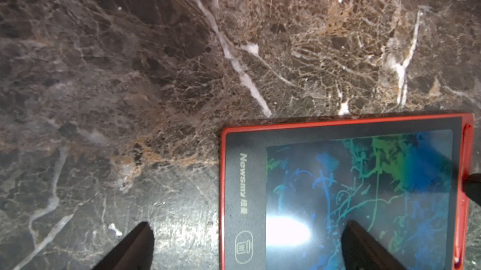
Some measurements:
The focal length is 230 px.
Measured against the claw, the tablet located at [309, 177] lies right.
